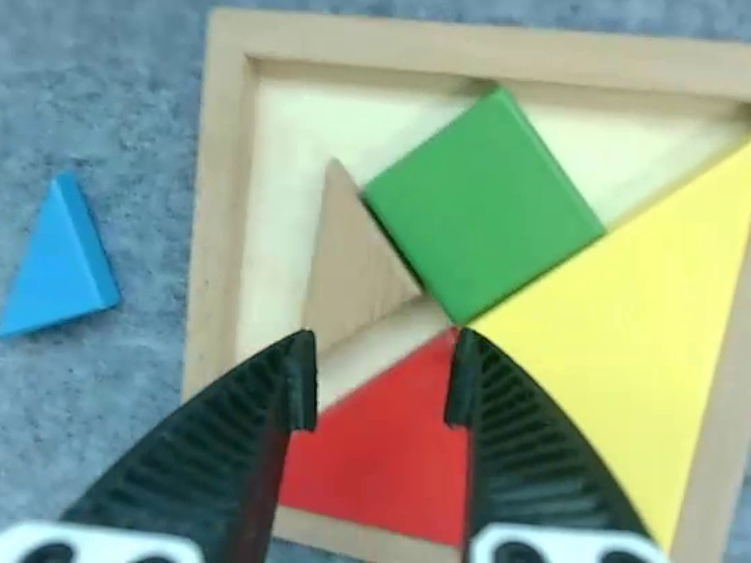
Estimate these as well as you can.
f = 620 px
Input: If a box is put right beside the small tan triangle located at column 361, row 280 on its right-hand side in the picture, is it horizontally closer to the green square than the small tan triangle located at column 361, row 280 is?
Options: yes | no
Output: yes
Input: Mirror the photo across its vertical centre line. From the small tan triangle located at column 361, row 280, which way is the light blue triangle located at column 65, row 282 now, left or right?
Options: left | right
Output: right
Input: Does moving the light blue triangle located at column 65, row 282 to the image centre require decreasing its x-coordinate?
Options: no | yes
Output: no
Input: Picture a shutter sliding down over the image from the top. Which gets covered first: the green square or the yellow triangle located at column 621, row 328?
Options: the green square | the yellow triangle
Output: the green square
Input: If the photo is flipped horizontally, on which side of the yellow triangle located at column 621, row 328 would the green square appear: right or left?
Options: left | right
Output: right
